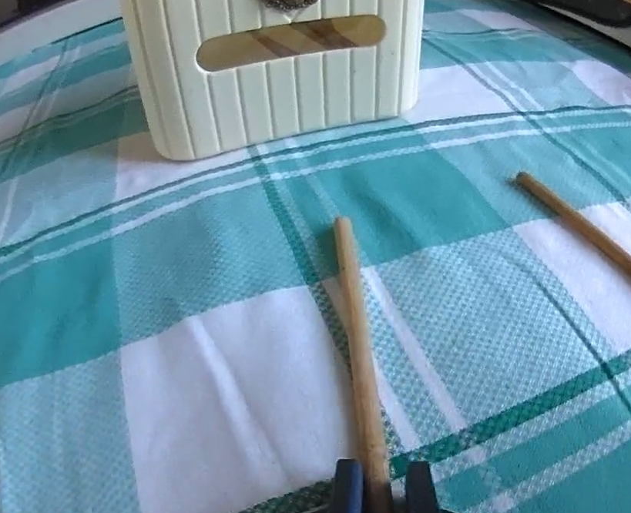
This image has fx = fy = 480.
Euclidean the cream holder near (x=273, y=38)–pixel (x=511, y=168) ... 13.9 cm
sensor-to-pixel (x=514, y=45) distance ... 38.8 cm
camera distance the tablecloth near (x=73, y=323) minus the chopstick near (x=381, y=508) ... 6.4 cm
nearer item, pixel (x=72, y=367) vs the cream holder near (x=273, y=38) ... pixel (x=72, y=367)
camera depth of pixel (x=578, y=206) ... 20.9 cm
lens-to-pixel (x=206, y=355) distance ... 15.8 cm
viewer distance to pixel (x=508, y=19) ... 46.7 cm
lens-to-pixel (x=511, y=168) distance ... 23.3 cm
